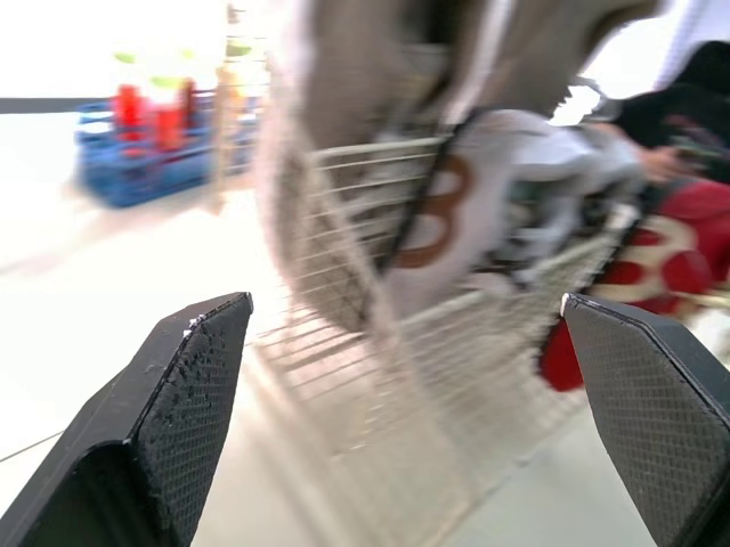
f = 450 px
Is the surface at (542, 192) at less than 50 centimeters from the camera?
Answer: Yep.
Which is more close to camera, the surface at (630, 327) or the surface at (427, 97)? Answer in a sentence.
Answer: In this photo, of the surface at (630, 327) and the surface at (427, 97), the one closer to the camera is the surface at (630, 327).
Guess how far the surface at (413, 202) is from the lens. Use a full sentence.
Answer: The camera's distance to the surface at (413, 202) comes out to 24.0 centimeters.
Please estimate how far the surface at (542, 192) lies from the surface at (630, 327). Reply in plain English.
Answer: Straight-line distance, the surface at (542, 192) to the surface at (630, 327): 16.0 centimeters.
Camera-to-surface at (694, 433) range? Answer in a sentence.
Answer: The distance between the lens and the surface at (694, 433) is 6.2 centimeters.
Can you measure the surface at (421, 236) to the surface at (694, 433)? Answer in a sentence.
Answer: As the crow flies, the surface at (421, 236) to the surface at (694, 433) is 18.4 centimeters.
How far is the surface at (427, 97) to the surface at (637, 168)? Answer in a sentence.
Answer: A straight line from the surface at (427, 97) to the surface at (637, 168) would be 14.3 centimeters long.
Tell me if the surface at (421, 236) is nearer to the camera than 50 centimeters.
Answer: Yep.
